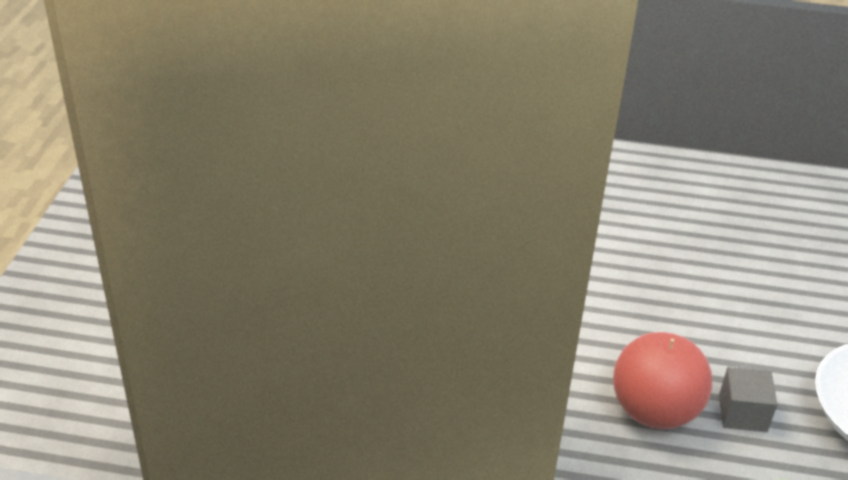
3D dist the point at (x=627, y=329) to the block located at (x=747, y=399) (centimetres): 14.7
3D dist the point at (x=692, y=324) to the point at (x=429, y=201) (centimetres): 58.8
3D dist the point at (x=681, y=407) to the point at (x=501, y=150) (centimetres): 46.6
